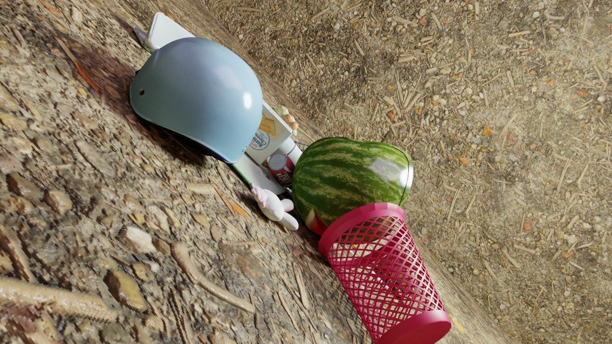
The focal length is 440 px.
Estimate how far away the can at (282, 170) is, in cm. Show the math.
Opposite edges: (282, 153), (282, 185)
True size ~ 7.5 cm
Size in the image = 185 - 153 = 32 px
Distance = focal length * true size / size in the image = 440 * 7.5 / 32 = 103.1 cm
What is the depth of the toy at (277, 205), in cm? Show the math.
Opposite edges: (251, 184), (298, 228)
True size ~ 11.7 cm
Size in the image = sqrt((298 - 251)**2 + (228 - 184)**2) = 64 px
Distance = focal length * true size / size in the image = 440 * 11.7 / 64 = 80.4 cm
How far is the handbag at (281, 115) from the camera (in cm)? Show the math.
Opposite edges: (284, 106), (285, 153)
True size ~ 12.6 cm
Size in the image = sqrt((285 - 284)**2 + (153 - 106)**2) = 47 px
Distance = focal length * true size / size in the image = 440 * 12.6 / 47 = 118.0 cm
